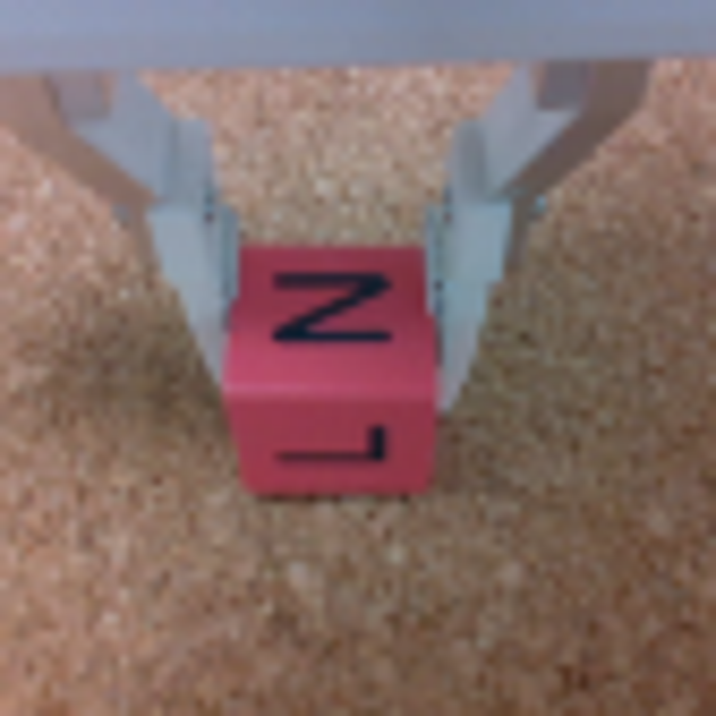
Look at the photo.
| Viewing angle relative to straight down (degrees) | 34 |
